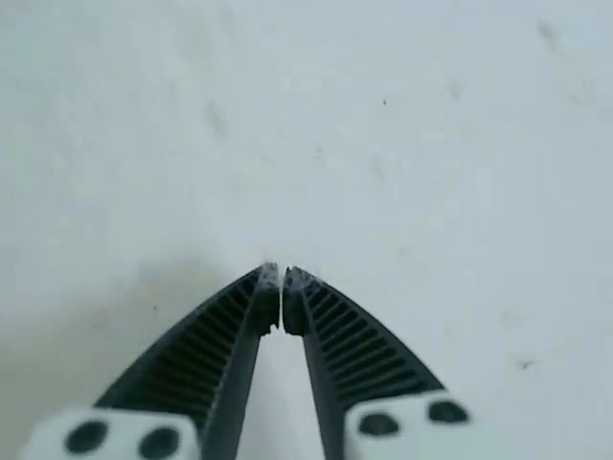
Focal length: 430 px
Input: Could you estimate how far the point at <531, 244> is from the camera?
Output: 0.201 meters.
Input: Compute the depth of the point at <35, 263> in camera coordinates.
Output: 0.162 meters.
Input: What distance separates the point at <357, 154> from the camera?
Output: 0.194 meters.
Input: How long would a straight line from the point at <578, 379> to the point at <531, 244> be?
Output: 0.062 meters.
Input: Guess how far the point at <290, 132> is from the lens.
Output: 0.190 meters.
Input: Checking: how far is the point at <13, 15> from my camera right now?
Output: 0.175 meters.
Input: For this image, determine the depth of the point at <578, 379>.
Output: 0.192 meters.
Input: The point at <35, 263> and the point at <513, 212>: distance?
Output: 0.202 meters.
